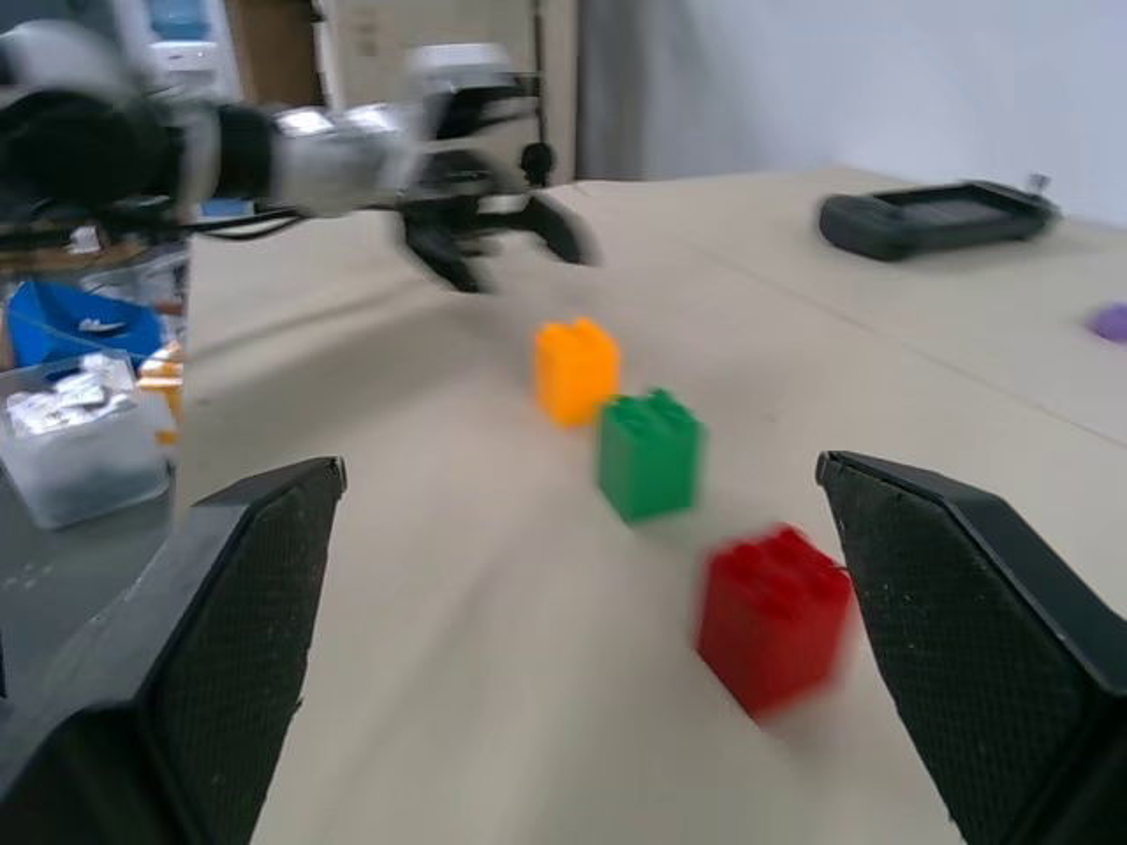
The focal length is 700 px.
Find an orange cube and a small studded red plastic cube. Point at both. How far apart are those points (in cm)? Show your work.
Orange cube: pixel (576, 356), depth ≈ 31.1 cm
Small studded red plastic cube: pixel (777, 597), depth ≈ 17.5 cm
Offset across the image ≈ 8.7 cm
Depth offset = 31.1 − 17.5 = 13.6 cm
Straight-line distance = √(offset across the image² + depth offset²) = √(8.7² + 13.6²) = 16.1 cm
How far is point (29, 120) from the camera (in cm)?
26.5
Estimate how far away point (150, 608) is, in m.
0.062
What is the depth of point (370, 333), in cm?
42.4
